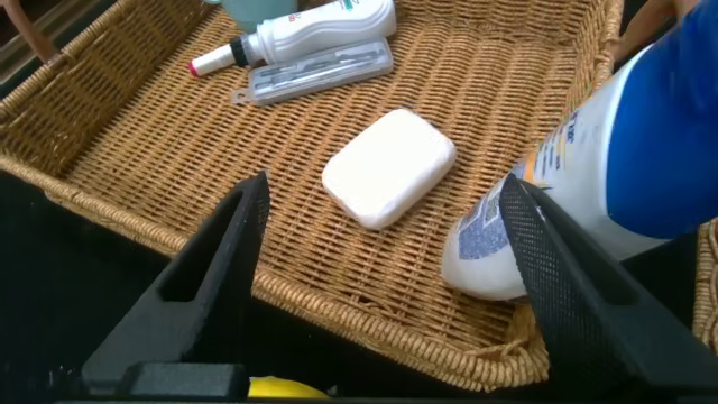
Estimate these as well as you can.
| the point at (75, 267) minus the point at (329, 360) depth (inches) | 2.3 |
| Euclidean the point at (329, 360)–the white soap bar at (390, 166) (inches) | 4.9 |
| the point at (469, 301) / the blue-white bottle at (594, 168) distance (inches) | 5.4 |
